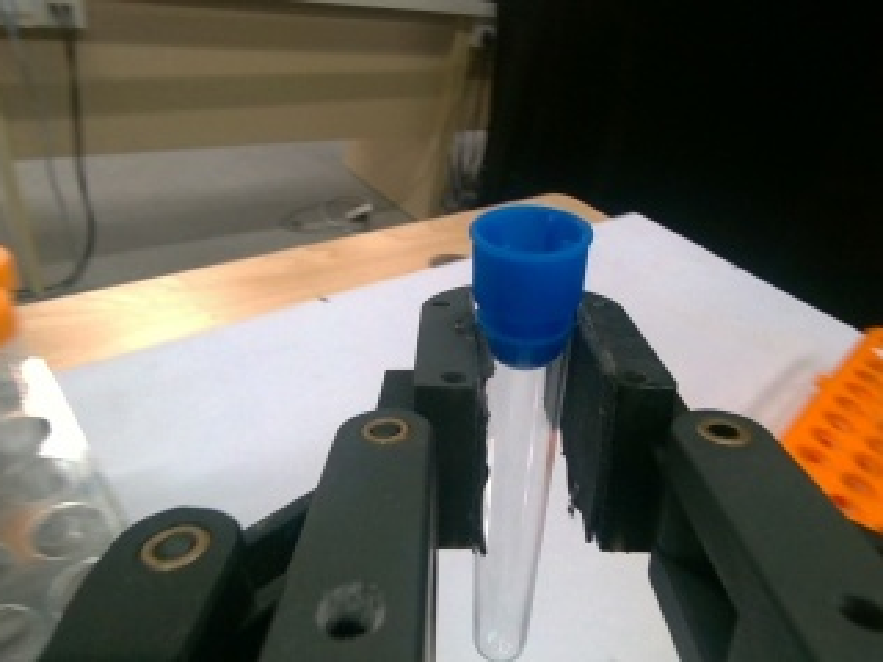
the blue cap estimated length: 0.026 m
the blue cap width, estimated: 0.017 m
depth of the orange rack: 0.316 m
